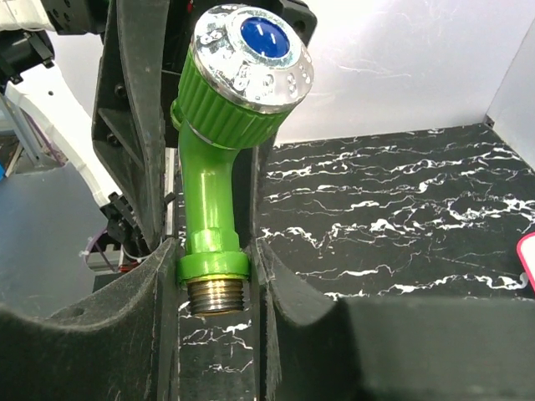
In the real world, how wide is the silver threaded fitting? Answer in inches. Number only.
0.5
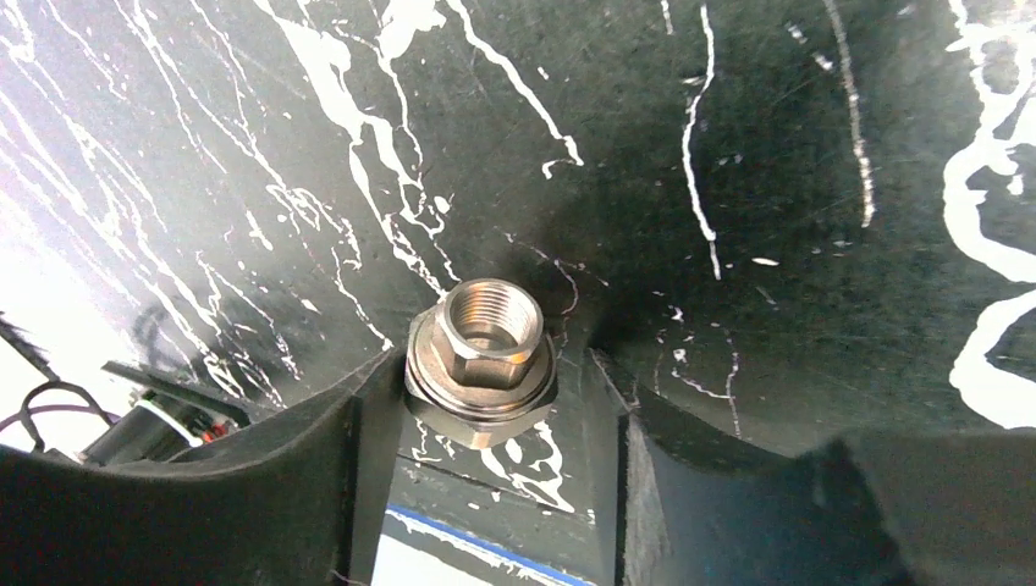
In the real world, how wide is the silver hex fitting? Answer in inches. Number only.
1.5
